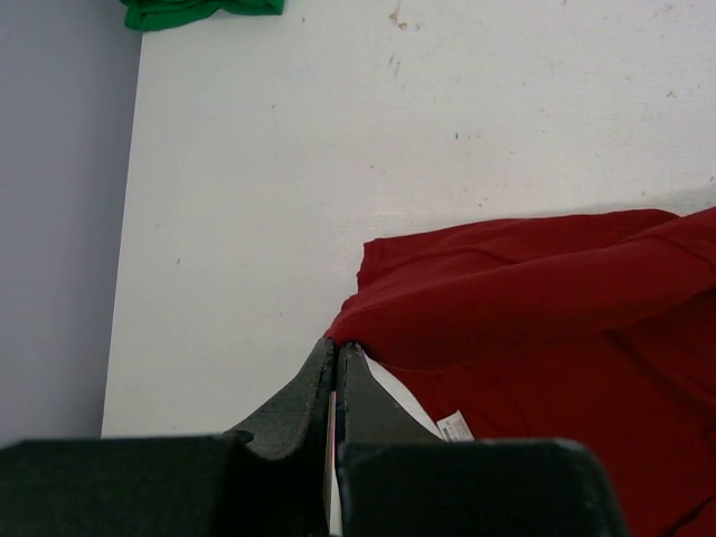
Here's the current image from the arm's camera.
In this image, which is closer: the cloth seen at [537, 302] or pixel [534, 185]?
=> The cloth seen at [537, 302].
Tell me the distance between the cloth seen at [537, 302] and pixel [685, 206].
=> 16.4 cm.
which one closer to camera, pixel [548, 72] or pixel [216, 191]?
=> Pixel [548, 72].
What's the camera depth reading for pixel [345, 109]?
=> 40.4 cm.
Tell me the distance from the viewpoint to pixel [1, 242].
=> 39.4 cm.
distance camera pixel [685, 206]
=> 31.3 cm.
